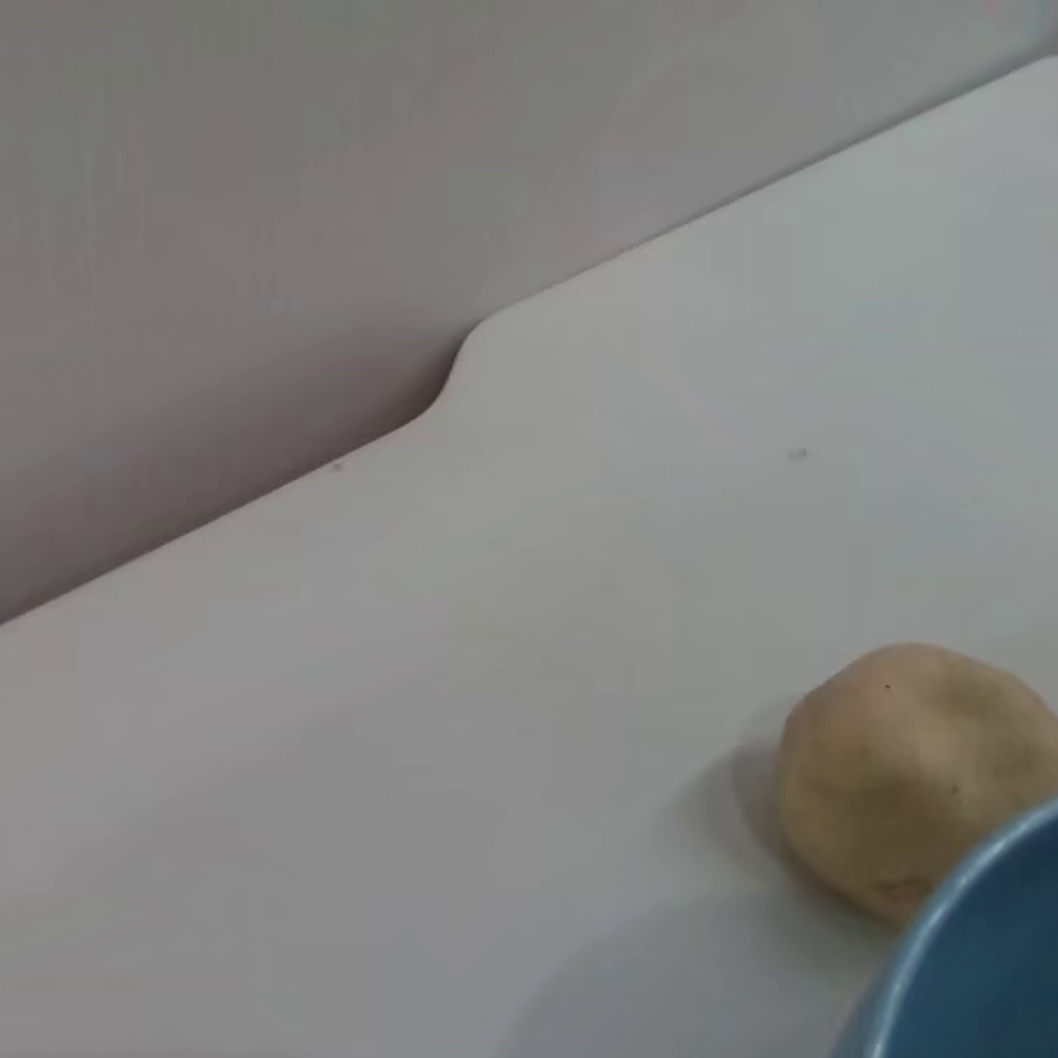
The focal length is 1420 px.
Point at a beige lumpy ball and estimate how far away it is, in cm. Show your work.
Location: (928, 774)
Endpoints: (794, 861), (1016, 679)
Apparent size = √((1016 - 794)² + (861 - 679)²) = 287 px
Actual size ≈ 6.1 cm
Depth = focal length · actual size / apparent size = 1420 · 6.1 / 287 = 30.2 cm
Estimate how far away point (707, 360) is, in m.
0.452
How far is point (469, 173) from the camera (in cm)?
40.1
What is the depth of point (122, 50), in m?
0.295
